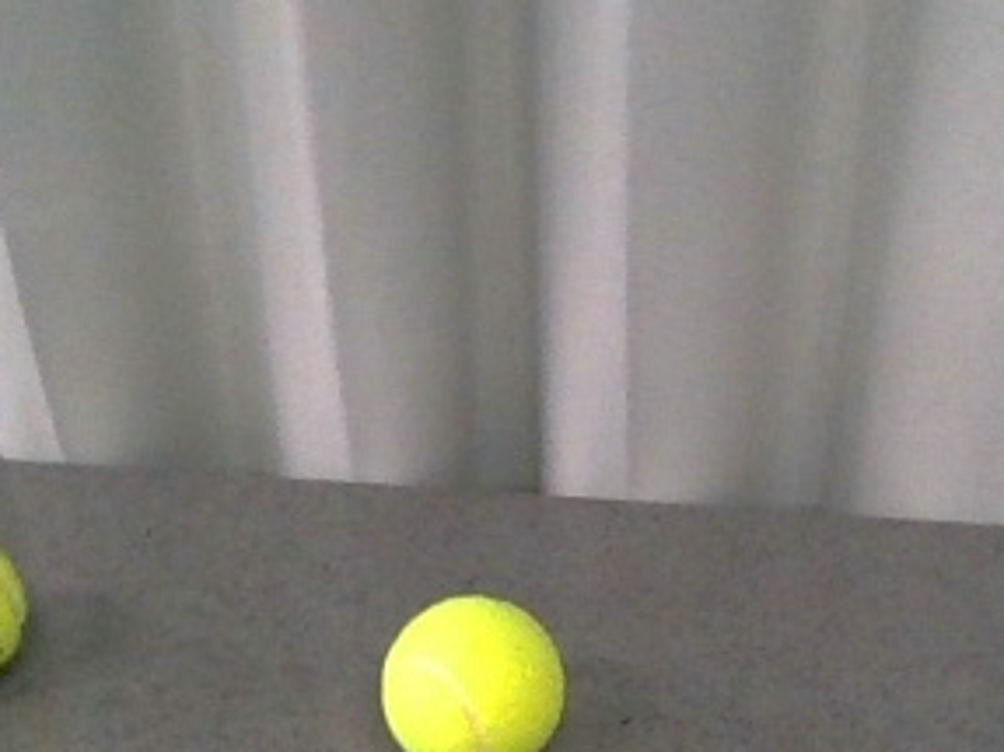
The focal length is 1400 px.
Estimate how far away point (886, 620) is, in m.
0.625
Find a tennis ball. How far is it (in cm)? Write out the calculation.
Position in the image: (474, 669)
Edge pixels: (383, 687), (564, 687)
Size in the image = 564 - 383 = 181 px
Physical size ≈ 6.6 cm
Distance = focal length · physical size / size in the image = 1400 · 6.6 / 181 = 51.0 cm
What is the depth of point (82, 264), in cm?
68.3
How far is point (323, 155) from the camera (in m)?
0.623
